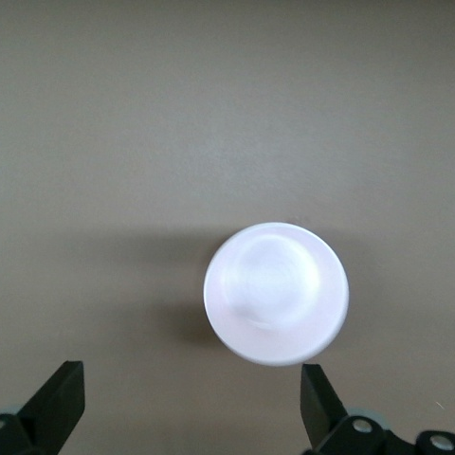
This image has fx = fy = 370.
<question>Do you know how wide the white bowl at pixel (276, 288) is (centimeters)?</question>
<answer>approx. 12.6 cm</answer>
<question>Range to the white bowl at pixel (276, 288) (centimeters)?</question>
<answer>approx. 34.5 cm</answer>
